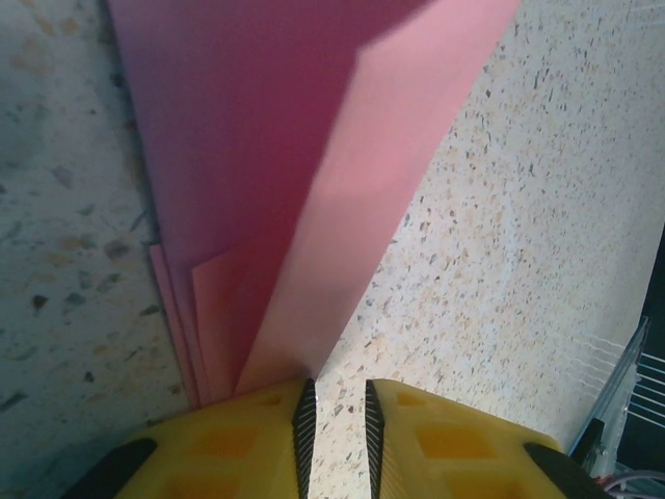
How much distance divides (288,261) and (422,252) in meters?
0.058

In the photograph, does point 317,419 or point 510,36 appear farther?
point 510,36

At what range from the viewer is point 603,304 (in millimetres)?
322

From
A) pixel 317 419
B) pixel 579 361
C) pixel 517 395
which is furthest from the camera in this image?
pixel 579 361

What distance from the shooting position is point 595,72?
0.182 meters

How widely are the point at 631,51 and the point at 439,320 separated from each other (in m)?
0.193

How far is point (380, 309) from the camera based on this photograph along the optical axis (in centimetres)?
10.9

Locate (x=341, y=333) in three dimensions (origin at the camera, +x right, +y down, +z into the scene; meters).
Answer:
(0.002, 0.020, 0.097)

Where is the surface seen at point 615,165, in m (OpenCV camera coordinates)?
(0.173, -0.051, 0.245)

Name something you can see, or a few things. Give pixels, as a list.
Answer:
- paper (312,156)

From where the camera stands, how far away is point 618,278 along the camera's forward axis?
341 mm

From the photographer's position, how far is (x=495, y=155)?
13.4 cm

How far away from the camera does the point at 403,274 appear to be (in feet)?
0.371

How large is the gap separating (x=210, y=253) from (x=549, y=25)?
14.3 centimetres

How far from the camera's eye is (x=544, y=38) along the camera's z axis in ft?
0.457

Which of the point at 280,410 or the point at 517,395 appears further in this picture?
the point at 517,395

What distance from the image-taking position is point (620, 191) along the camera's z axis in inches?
10.69

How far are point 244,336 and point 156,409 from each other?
0.77 inches
